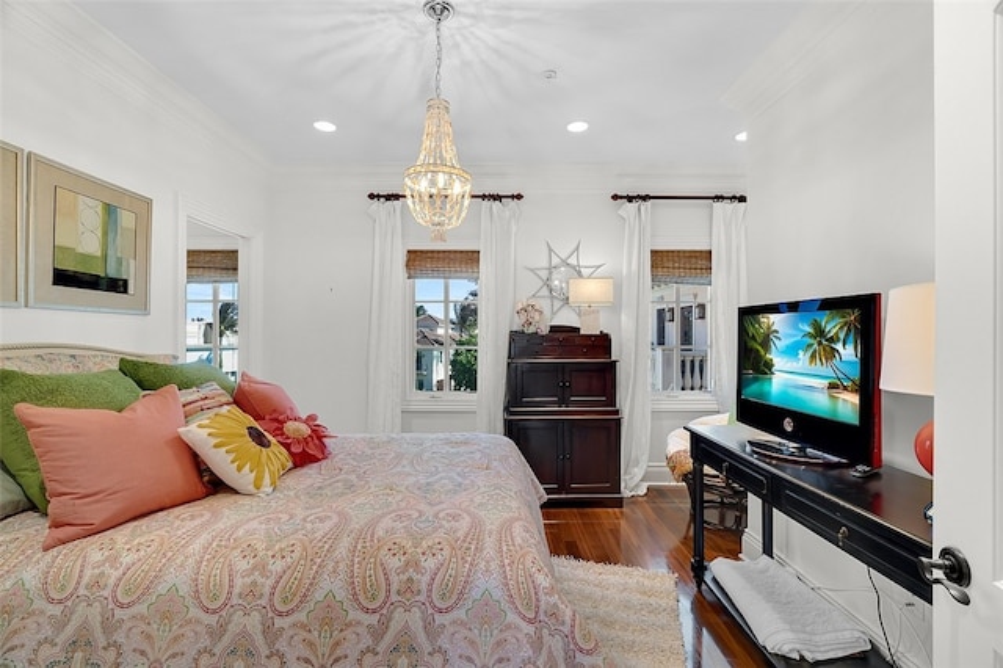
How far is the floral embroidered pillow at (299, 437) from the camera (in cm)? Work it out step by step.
Edge pixels: (263, 429), (328, 430)
Physical span ≈ 29.4 cm
Span in the image = sqrt((328 - 263)^2 + (430 - 429)^2) = 65 px
Focal length ≈ 470 px
Depth = focal length * physical span / span in the image = 470 * 29.4 / 65 = 212.6 cm
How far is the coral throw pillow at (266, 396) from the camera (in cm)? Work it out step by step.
Edge pixels: (234, 391), (299, 416)
Physical span ≈ 33.7 cm
Span in the image = sqrt((299 - 234)^2 + (416 - 391)^2) = 70 px
Depth = focal length * physical span / span in the image = 470 * 33.7 / 70 = 226.3 cm
